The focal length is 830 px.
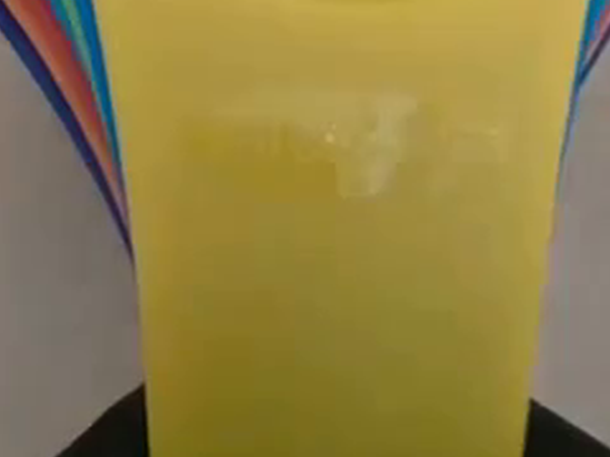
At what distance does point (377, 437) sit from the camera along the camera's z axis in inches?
2.65

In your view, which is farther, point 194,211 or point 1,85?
point 1,85

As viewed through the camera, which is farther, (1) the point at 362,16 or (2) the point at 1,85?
(2) the point at 1,85

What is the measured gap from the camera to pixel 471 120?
0.062 metres

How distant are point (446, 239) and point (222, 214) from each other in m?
0.017

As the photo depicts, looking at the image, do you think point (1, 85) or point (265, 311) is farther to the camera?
point (1, 85)

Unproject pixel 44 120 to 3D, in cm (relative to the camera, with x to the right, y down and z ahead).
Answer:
(-5.6, -2.3, 17.2)

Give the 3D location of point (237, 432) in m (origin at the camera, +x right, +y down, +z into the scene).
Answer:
(-0.005, 0.016, 0.065)

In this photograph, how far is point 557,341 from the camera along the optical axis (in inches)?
7.44

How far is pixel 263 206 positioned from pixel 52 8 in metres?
0.028

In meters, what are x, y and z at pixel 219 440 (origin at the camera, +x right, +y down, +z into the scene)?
(-0.007, 0.017, 0.065)

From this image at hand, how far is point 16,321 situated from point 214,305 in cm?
11.6

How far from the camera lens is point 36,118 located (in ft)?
0.565

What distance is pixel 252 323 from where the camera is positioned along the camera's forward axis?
63mm

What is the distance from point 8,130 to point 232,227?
12.6 centimetres

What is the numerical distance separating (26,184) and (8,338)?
33 millimetres

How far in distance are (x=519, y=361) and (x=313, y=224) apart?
0.84 inches

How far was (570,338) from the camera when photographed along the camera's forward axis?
0.190 metres

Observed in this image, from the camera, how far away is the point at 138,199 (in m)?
0.062

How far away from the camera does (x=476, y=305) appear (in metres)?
0.066

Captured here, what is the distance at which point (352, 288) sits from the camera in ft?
0.208
